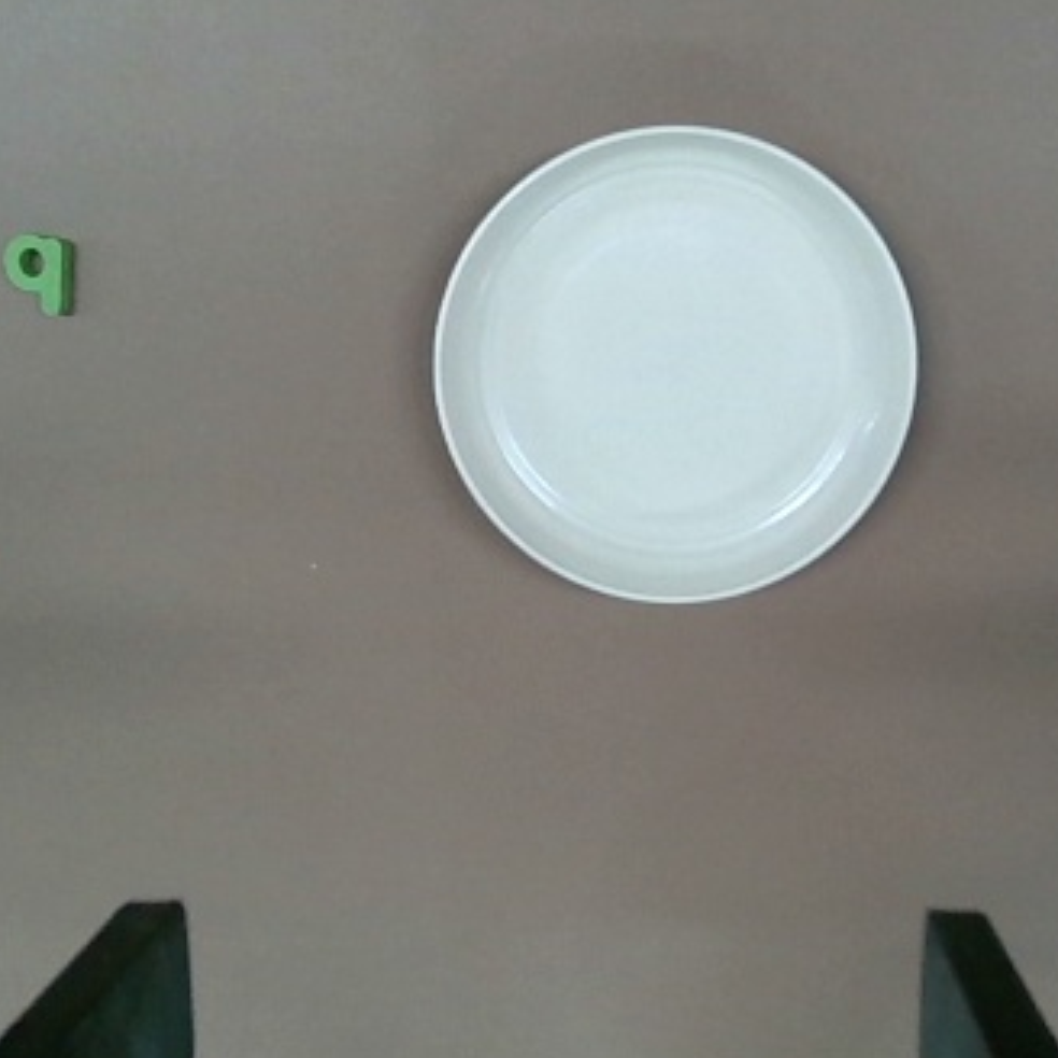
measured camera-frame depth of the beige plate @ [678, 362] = 53.2 centimetres
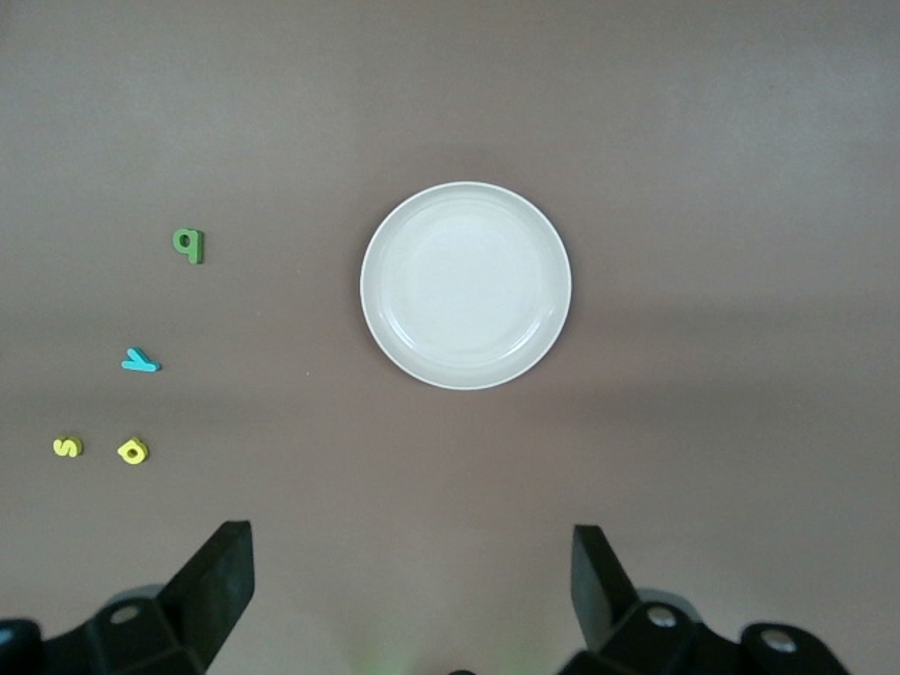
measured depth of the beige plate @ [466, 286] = 53.1 centimetres
